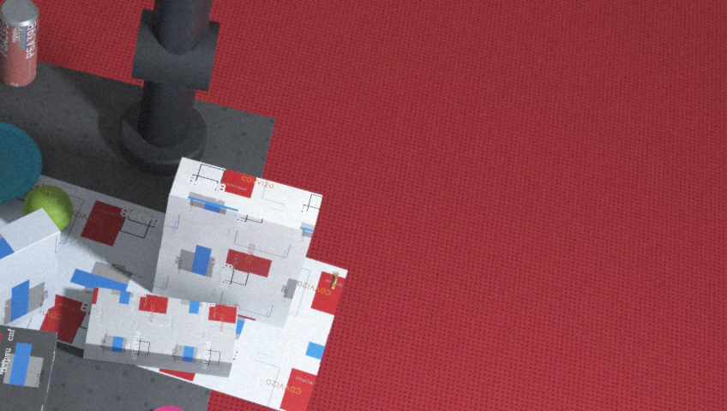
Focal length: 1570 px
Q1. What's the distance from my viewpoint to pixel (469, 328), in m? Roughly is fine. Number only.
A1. 2.9

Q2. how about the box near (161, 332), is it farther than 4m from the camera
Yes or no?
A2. No

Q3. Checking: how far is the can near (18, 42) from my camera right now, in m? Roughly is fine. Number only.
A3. 2.1

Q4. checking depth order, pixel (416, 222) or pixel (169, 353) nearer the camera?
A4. pixel (169, 353)

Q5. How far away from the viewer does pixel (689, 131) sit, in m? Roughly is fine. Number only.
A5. 3.3

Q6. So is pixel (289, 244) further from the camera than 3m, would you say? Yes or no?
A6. No

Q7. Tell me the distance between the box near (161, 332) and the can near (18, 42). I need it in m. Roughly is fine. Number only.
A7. 0.5

